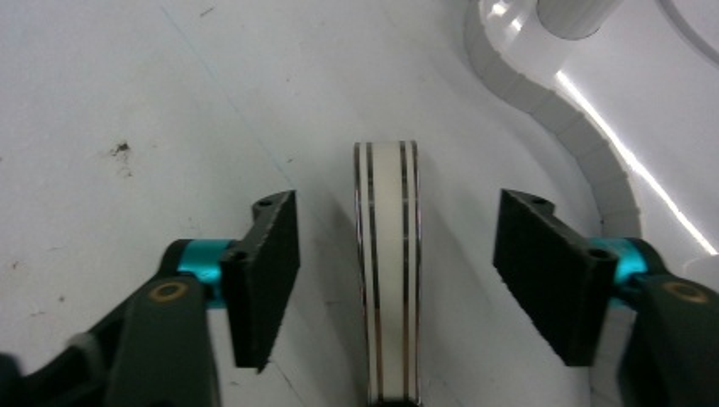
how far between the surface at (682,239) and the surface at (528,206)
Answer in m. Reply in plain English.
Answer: A string stretched from the surface at (682,239) to the surface at (528,206) would measure 0.053 m.
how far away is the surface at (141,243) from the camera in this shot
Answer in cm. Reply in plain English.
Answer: The distance from the camera to the surface at (141,243) is 11.9 cm.
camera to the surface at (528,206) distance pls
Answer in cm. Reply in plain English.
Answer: Measured from the camera, the surface at (528,206) is 8.2 cm away.
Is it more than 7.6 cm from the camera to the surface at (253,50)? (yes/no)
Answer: Yes
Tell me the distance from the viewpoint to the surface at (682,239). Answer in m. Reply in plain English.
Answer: The surface at (682,239) lies at roughly 0.098 m from the camera.
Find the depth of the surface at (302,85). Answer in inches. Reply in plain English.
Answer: In this image, the depth of the surface at (302,85) is roughly 5.0 in.
